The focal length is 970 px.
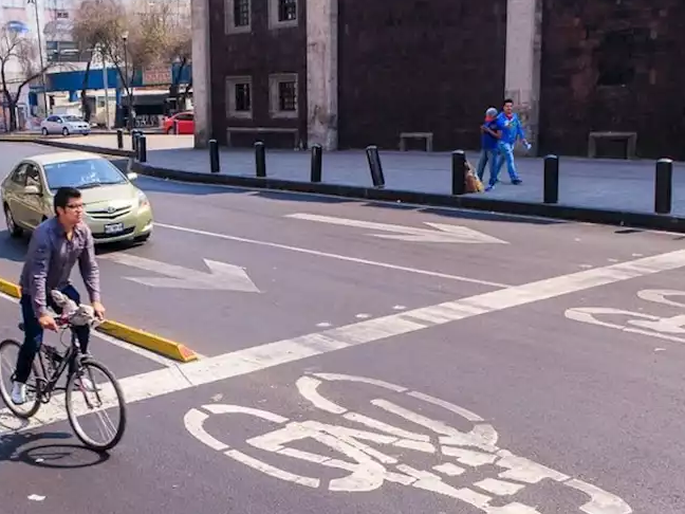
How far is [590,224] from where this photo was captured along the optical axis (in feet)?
55.4

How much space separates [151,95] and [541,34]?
176 ft

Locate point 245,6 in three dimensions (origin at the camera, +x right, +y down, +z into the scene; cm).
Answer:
(-389, -994, 3895)

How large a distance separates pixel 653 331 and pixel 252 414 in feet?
13.9

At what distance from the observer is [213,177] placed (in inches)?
1096

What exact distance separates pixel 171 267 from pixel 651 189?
34.6ft

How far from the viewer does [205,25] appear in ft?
133

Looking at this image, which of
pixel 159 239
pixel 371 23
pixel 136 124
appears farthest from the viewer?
pixel 136 124

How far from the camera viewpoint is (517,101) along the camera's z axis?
95.0 feet

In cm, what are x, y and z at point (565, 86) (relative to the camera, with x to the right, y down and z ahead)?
(612, -472, 2811)

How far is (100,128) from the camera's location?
231 feet

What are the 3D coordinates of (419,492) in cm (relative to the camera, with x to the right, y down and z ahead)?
(46, 141, 583)

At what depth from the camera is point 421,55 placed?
1266 inches

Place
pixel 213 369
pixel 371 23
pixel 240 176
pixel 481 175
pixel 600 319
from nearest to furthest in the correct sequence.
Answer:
pixel 213 369, pixel 600 319, pixel 481 175, pixel 240 176, pixel 371 23

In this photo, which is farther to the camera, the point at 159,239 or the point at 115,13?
the point at 115,13

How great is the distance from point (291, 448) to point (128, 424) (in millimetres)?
1383

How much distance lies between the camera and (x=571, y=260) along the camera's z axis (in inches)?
527

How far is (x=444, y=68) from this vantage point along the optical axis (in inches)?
1241

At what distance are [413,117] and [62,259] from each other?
26.7 metres

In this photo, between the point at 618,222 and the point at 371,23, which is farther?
the point at 371,23

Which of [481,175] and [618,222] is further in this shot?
[481,175]

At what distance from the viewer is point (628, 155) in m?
26.8

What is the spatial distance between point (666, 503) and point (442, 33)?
27.1 meters
